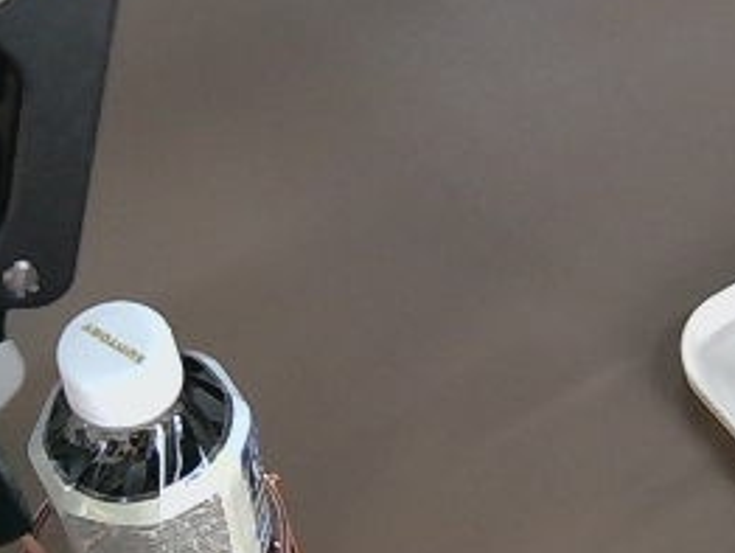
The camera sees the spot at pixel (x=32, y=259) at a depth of 19 centimeters.
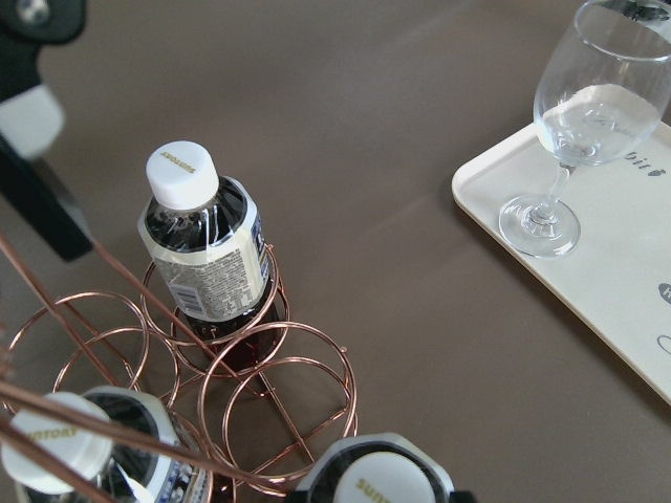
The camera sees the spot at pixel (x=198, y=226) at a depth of 24 centimeters.
